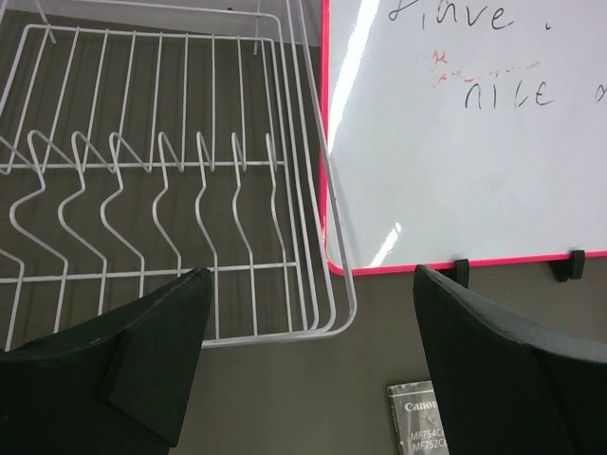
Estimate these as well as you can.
(1) I'd like the distance from the camera to the point at 299,170.
Solution: The point at 299,170 sits about 399 millimeters away.
(2) distance from camera to the point at 172,351?
Solution: I'd say 108 millimeters.
(3) What's the z-distance of the point at 291,195 from the camera?
Solution: 386 millimeters.
(4) Depth reading at the point at 227,151?
Solution: Roughly 397 millimeters.
(5) What's the distance from my viewpoint to the point at 250,242?
Solution: Maybe 357 millimeters.
